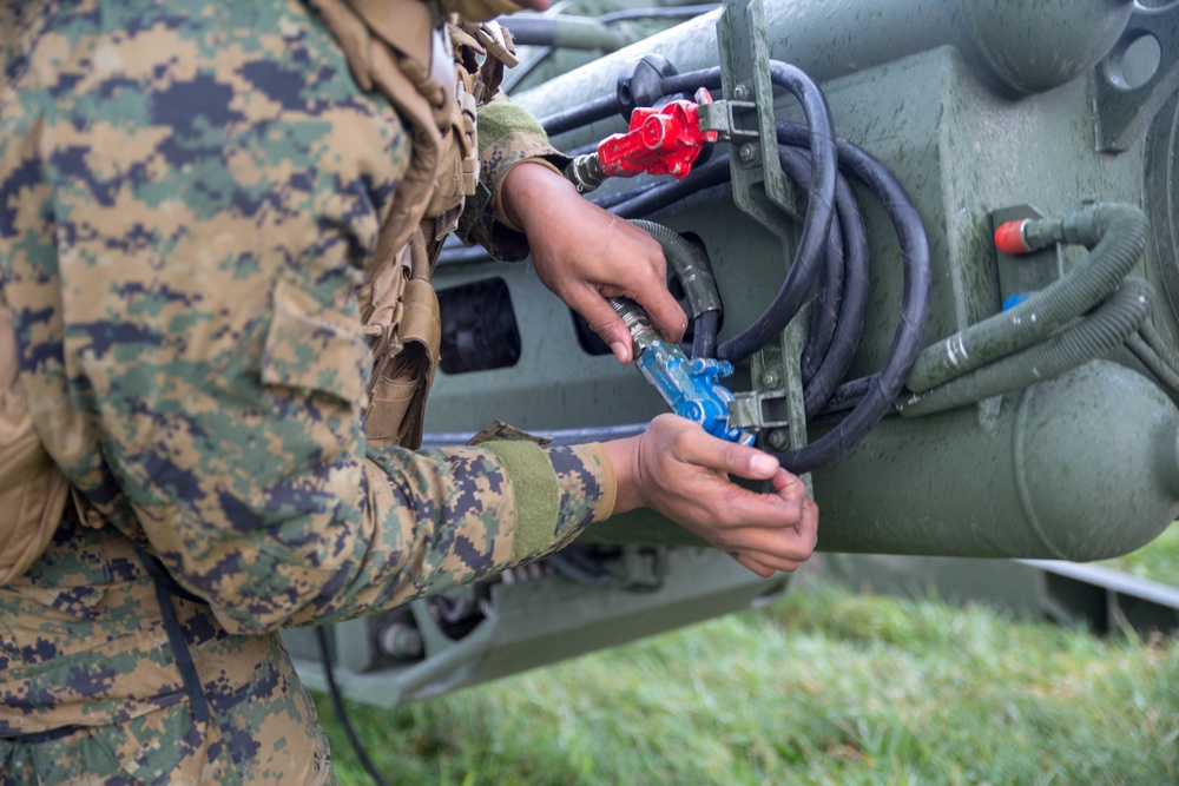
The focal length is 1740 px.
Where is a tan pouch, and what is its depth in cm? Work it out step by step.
Location: (402, 354)
Edges: (390, 446), (419, 231)
Size in the image = √((419 − 390)² + (446 − 231)²) = 217 px
Real size ≈ 15.3 cm
Distance = focal length × real size / size in the image = 1740 × 15.3 / 217 = 122.7 cm
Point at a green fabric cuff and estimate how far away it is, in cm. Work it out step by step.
Location: (529, 495)
Edges: (519, 441), (541, 553)
Size in the image = √((541 − 519)² + (553 − 441)²) = 114 px
Real size ≈ 7.2 cm
Distance = focal length × real size / size in the image = 1740 × 7.2 / 114 = 109.9 cm
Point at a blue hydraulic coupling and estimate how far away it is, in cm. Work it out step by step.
Location: (682, 376)
Edges: (608, 298), (748, 444)
Size in the image = √((748 − 608)² + (444 − 298)²) = 202 px
Real size ≈ 13.5 cm
Distance = focal length × real size / size in the image = 1740 × 13.5 / 202 = 116.3 cm
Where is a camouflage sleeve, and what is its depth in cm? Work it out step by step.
Location: (494, 165)
Edges: (491, 253), (516, 105)
Size in the image = √((516 − 491)² + (253 − 105)²) = 150 px
Real size ≈ 11.0 cm
Distance = focal length × real size / size in the image = 1740 × 11.0 / 150 = 127.6 cm
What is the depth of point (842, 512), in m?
1.19
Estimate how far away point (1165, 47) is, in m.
1.11
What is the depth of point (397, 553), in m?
1.03
